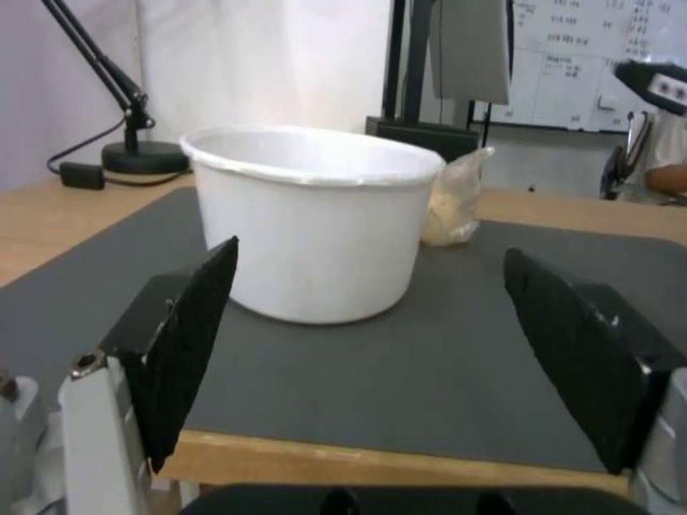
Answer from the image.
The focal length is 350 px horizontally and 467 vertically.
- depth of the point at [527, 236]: 0.503m
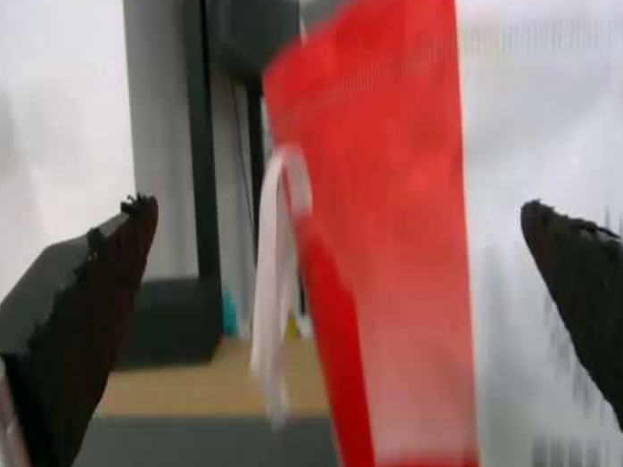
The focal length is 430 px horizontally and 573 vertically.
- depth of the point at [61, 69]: 0.839m
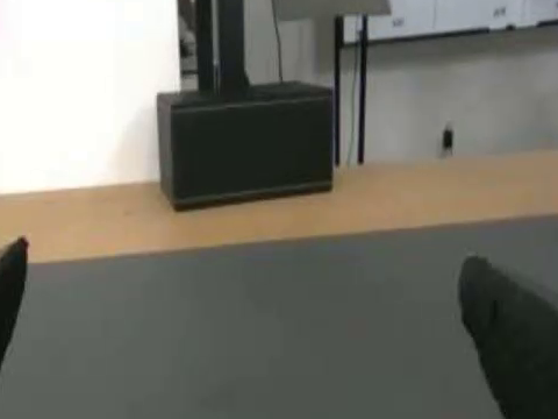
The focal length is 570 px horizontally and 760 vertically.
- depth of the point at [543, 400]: 0.108m
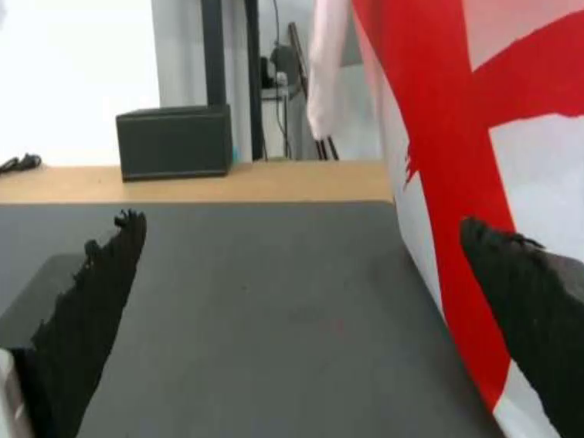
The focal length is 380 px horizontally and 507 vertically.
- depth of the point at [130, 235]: 0.119m
